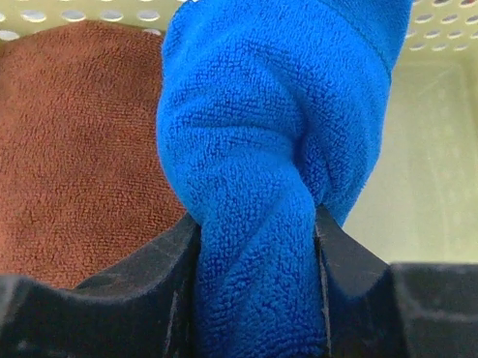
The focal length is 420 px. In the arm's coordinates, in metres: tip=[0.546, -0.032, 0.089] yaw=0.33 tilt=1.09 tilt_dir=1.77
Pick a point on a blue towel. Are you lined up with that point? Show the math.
Blue towel: pixel (283, 47)
Where the gripper would land if lowered straight down: (267, 207)
Error right in the picture ≈ -0.003 m
Error up in the picture ≈ 0.040 m
Picture right, in the arm's axes = (cos(yaw), sin(yaw)) = (cos(0.33), sin(0.33)) = (0.946, 0.324)
Picture up, in the arm's axes = (-sin(yaw), cos(yaw)) = (-0.324, 0.946)
Move = error right × picture right + error up × picture up = -0.003 × (0.946, 0.324) + 0.040 × (-0.324, 0.946) = (-0.016, 0.037) m
Target = tip + move = (0.546, -0.032) + (-0.016, 0.037) = (0.530, 0.005) m
Length of the move = √((-0.016)² + 0.037²) = 0.040 m
Lined up (within 0.02 m)? 0.040 ≥ 0.02, so no
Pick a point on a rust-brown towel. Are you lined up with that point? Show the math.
Rust-brown towel: pixel (69, 200)
Where the gripper would land if lowered straight down: (267, 207)
Error right in the picture ≈ -0.073 m
Error up in the picture ≈ 0.004 m
Picture right, in the arm's axes = (cos(yaw), sin(yaw)) = (cos(0.33), sin(0.33)) = (0.946, 0.324)
Picture up, in the arm's axes = (-sin(yaw), cos(yaw)) = (-0.324, 0.946)
Move = error right × picture right + error up × picture up = -0.073 × (0.946, 0.324) + 0.004 × (-0.324, 0.946) = (-0.070, -0.020) m
Target = tip + move = (0.546, -0.032) + (-0.070, -0.020) = (0.476, -0.052) m
Length of the move = √((-0.070)² + (-0.020)²) = 0.073 m
Lined up (within 0.02 m)? 0.073 ≥ 0.02, so no
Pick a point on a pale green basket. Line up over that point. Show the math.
Pale green basket: pixel (459, 204)
Where the gripper would land if lowered straight down: (267, 207)
Error right in the picture ≈ 0.131 m
Error up in the picture ≈ 0.009 m
Picture right, in the arm's axes = (cos(yaw), sin(yaw)) = (cos(0.33), sin(0.33)) = (0.946, 0.324)
Picture up, in the arm's axes = (-sin(yaw), cos(yaw)) = (-0.324, 0.946)
Move = error right × picture right + error up × picture up = 0.131 × (0.946, 0.324) + 0.009 × (-0.324, 0.946) = (0.121, 0.051) m
Target = tip + move = (0.546, -0.032) + (0.121, 0.051) = (0.667, 0.019) m
Length of the move = √(0.121² + 0.051²) = 0.131 m
Lined up to begin with (within 0.02 m)? 0.131 ≥ 0.02, so no
